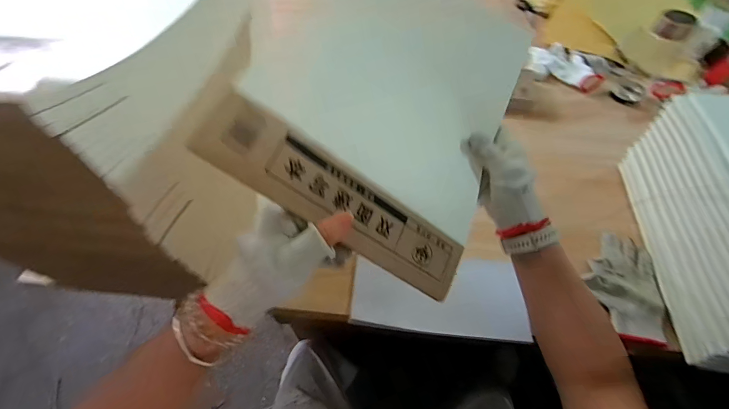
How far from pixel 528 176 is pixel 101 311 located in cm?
157.9

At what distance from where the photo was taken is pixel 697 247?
482mm

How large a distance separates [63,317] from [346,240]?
151.3 cm

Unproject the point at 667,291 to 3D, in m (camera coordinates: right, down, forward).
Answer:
(0.458, 0.131, 0.520)

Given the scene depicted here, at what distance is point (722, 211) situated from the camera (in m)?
0.45

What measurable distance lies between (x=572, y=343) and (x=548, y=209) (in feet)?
1.35

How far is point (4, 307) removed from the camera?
4.013 ft

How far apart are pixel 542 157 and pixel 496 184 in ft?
1.37

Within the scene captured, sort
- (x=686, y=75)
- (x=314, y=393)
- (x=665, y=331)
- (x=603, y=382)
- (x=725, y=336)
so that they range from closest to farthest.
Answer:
1. (x=603, y=382)
2. (x=725, y=336)
3. (x=665, y=331)
4. (x=314, y=393)
5. (x=686, y=75)

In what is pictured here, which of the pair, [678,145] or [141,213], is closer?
[141,213]

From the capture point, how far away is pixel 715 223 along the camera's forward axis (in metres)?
0.46

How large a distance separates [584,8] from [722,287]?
84.8 centimetres

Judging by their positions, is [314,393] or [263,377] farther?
[263,377]

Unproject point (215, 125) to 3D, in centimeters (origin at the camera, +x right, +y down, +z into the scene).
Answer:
(-10.5, -5.5, 24.6)

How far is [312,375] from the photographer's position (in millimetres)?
727

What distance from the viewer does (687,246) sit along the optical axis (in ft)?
1.63

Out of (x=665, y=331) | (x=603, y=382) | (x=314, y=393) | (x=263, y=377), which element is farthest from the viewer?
(x=263, y=377)

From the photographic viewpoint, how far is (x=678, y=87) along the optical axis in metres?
0.75

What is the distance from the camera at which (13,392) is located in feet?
3.86

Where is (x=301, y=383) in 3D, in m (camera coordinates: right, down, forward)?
(-0.126, 0.361, 0.705)

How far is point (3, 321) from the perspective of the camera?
1214mm

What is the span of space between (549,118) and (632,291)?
0.40m

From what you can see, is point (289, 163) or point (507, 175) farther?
point (507, 175)
